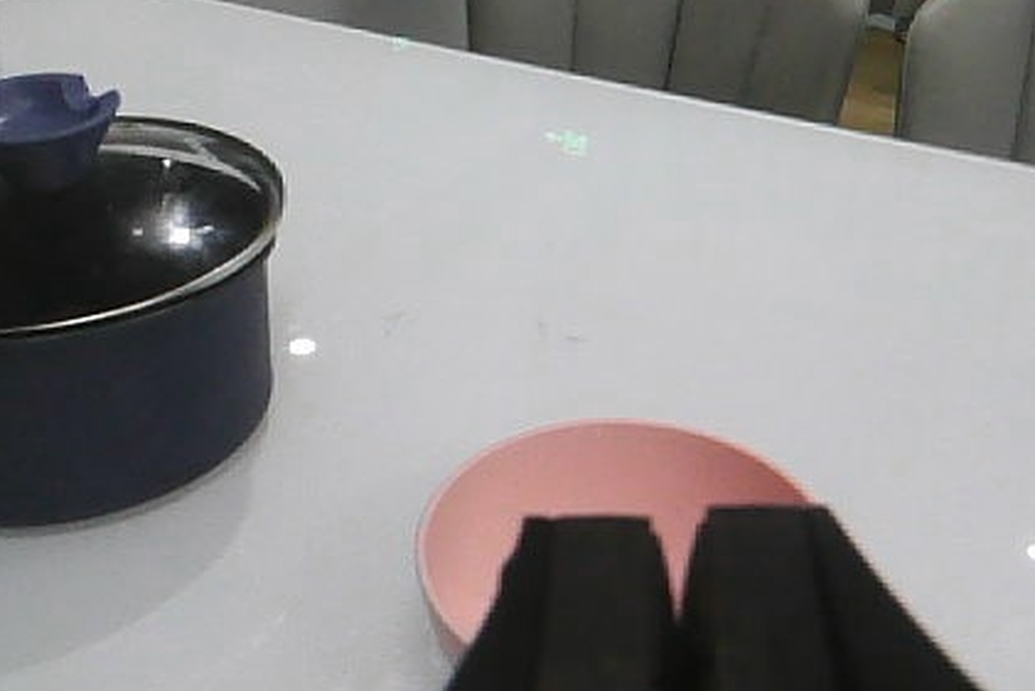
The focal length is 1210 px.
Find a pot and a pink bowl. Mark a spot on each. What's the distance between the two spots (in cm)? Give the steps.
Pot: at (70, 335), depth ≈ 41.8 cm
Pink bowl: at (615, 465), depth ≈ 44.8 cm
Difference across the image ≈ 19.3 cm
Depth difference = 44.8 - 41.8 = 3.0 cm
Straight-line distance = √(difference across the image² + depth difference²) = √(19.3² + 3.0²) = 19.5 cm
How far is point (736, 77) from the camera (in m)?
1.425
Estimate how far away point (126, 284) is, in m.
0.444
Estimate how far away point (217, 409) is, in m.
0.478
